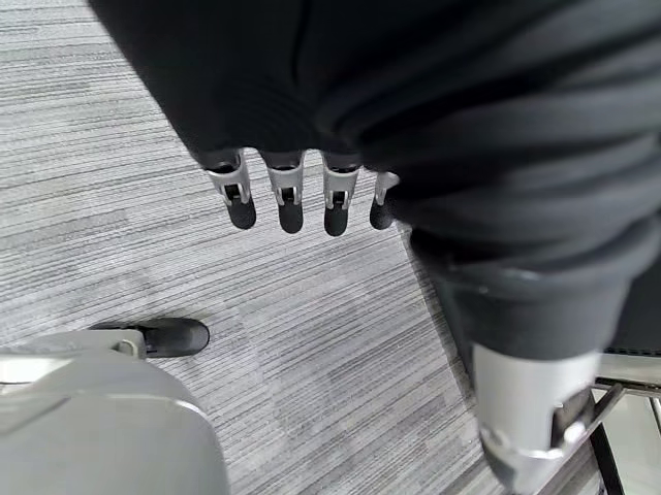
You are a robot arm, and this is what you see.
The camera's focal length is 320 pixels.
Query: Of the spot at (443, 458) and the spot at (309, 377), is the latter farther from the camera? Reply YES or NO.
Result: NO
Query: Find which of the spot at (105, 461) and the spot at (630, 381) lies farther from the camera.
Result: the spot at (630, 381)
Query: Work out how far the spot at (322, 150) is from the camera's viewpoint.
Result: 96mm
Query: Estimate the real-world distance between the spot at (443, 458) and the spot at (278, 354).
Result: 469mm
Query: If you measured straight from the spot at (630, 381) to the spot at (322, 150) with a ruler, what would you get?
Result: 1064mm
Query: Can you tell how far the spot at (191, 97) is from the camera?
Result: 68mm
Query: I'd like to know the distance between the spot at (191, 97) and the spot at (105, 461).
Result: 175mm
